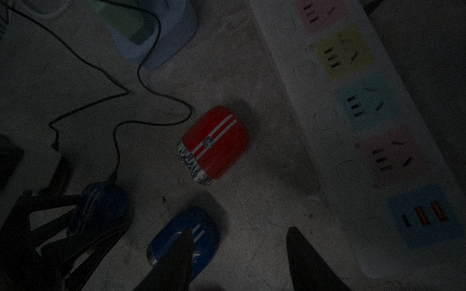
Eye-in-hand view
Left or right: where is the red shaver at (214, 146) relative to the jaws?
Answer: left
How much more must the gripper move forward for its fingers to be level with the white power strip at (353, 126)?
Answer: 6.0 centimetres
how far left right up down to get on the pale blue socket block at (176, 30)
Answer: 6.7 centimetres to the left, 11.1 centimetres up
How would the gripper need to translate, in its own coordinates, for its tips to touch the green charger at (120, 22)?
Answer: 11.0 centimetres to the left, 11.4 centimetres up, 12.1 centimetres forward
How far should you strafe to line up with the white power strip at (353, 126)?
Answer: 9.1 centimetres to the right
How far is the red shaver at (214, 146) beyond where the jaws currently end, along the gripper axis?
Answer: 7.3 centimetres
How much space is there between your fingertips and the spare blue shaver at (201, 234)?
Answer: 7.7 centimetres
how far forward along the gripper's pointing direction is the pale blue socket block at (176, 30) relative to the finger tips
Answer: 14.8 centimetres
